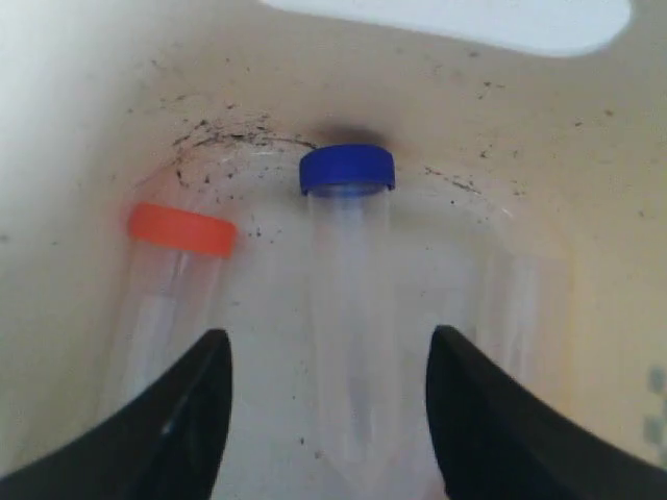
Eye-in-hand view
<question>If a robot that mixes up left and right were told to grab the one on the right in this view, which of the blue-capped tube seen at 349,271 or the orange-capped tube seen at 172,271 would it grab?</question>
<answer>the orange-capped tube</answer>
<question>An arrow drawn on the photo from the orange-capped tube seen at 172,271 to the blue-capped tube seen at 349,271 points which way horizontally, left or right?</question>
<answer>right</answer>
